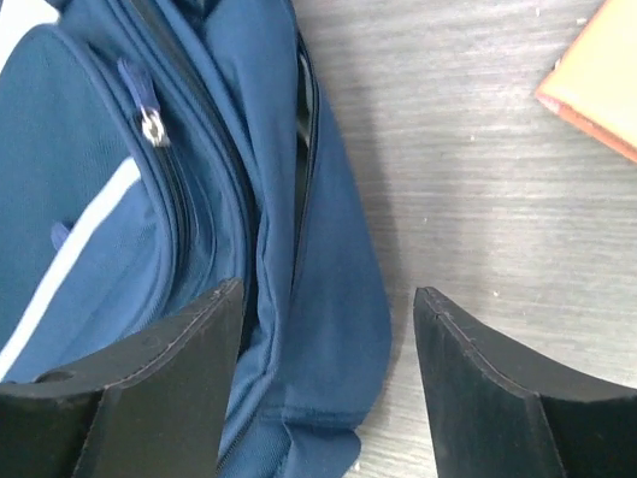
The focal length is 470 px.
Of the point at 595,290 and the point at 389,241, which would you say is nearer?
the point at 595,290

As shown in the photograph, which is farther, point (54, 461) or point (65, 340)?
point (65, 340)

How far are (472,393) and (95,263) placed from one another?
16.9 centimetres

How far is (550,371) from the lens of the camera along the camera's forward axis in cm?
7.9

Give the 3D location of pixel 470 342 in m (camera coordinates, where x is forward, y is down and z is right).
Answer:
(0.095, 0.021, 0.031)

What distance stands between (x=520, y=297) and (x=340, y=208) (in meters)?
0.101

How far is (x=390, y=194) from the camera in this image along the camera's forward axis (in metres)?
0.262

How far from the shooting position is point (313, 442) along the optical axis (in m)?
0.205

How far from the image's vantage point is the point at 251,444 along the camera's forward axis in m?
0.201

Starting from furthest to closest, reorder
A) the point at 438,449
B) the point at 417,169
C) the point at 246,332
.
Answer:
1. the point at 417,169
2. the point at 246,332
3. the point at 438,449

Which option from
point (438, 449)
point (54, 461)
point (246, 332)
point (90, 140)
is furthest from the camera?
point (90, 140)

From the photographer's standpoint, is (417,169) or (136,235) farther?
(417,169)

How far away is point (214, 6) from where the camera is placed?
0.215 metres

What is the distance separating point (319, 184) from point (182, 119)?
2.45 inches

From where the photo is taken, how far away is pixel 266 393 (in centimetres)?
19.2

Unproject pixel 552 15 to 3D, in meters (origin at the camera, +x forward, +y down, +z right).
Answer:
(0.229, -0.112, 0.117)

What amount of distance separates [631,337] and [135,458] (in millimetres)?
214

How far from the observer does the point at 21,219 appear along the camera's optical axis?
249 millimetres

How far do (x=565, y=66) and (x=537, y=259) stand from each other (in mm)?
90

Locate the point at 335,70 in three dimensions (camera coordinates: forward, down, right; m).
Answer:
(0.283, -0.101, 0.010)

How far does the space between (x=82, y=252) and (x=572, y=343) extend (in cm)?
22.5

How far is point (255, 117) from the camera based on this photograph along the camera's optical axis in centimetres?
18.6

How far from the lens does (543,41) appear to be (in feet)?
0.754
